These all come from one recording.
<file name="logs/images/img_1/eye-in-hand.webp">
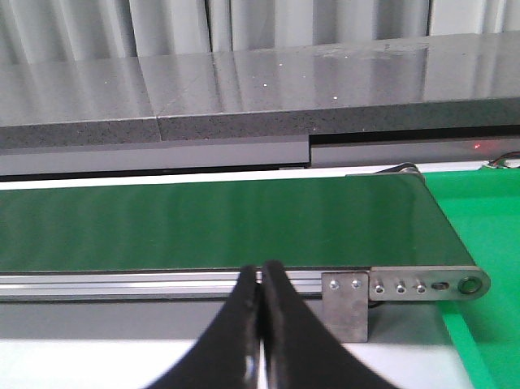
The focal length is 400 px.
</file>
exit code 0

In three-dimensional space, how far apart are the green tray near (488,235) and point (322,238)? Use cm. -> 18.1 cm or so.
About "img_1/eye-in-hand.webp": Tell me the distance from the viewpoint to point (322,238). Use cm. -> Roughly 30.3 cm.
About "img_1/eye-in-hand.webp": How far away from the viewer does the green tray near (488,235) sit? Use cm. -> Somewhere near 37.5 cm.
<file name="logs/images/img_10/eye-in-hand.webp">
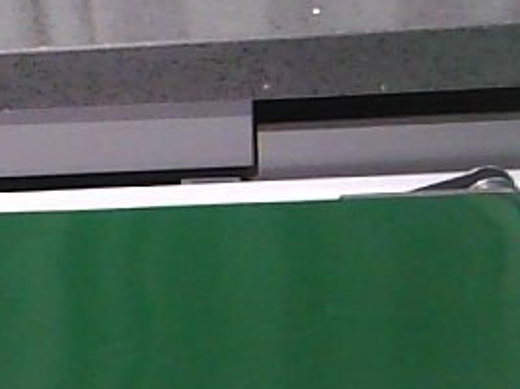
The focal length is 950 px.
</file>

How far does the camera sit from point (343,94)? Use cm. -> I'd say 52.4 cm.
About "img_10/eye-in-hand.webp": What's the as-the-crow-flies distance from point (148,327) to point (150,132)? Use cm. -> They're about 23.6 cm apart.
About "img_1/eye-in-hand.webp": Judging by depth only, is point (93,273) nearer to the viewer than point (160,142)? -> Yep.
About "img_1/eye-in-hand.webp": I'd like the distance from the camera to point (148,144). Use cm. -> I'd say 54.6 cm.
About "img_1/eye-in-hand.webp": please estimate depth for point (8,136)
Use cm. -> Depth: 54.1 cm.
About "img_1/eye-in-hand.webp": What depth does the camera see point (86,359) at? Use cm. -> Approximately 29.5 cm.
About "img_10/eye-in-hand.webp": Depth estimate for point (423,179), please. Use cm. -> Estimated at 54.0 cm.
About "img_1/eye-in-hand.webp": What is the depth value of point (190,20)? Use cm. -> 91.7 cm from the camera.
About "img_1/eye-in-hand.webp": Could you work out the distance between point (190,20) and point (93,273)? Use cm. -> I get 76.8 cm.
